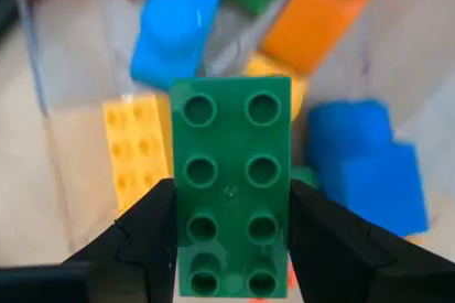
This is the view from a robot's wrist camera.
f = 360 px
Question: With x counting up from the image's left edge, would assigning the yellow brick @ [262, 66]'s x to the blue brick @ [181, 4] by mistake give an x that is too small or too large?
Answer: Too large

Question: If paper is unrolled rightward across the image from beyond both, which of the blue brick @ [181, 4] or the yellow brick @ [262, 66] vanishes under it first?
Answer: The blue brick

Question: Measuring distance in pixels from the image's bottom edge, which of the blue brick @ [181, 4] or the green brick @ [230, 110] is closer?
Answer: The green brick

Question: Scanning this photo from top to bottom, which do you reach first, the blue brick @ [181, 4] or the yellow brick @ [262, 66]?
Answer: The blue brick

